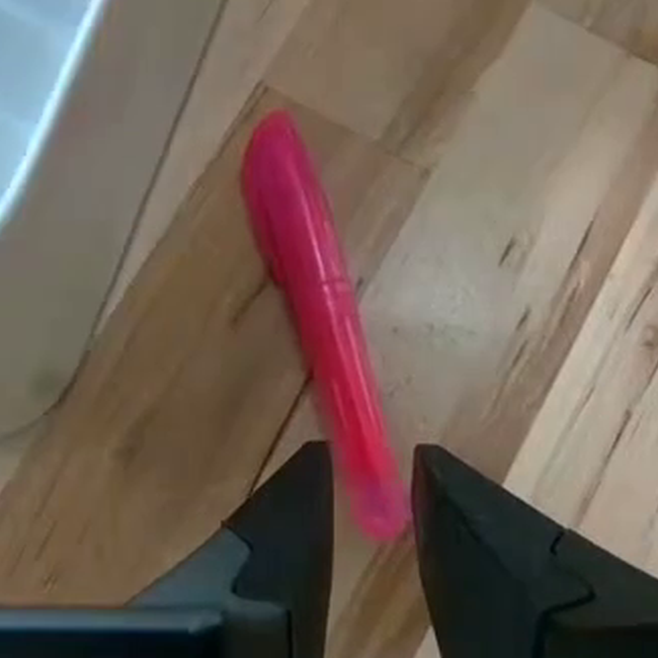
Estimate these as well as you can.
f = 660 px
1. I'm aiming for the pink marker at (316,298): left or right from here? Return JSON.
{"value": "left"}
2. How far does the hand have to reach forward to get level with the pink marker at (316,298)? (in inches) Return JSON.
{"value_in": 1.2}
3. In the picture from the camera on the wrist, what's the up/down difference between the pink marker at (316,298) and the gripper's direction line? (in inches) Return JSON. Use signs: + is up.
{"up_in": 0.9}
